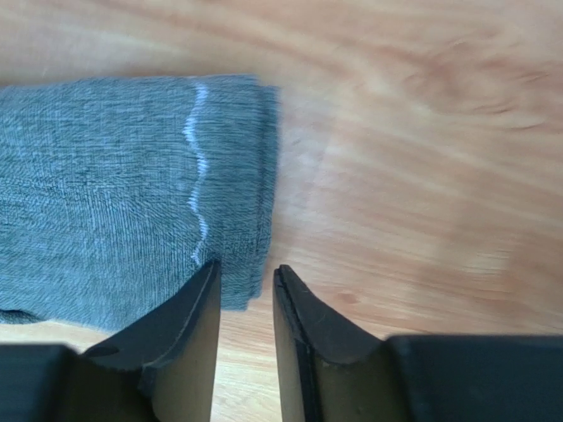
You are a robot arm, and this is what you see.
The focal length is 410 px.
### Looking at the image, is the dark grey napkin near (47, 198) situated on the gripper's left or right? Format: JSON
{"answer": "left"}

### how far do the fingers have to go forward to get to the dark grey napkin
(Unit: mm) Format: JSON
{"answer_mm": 23}

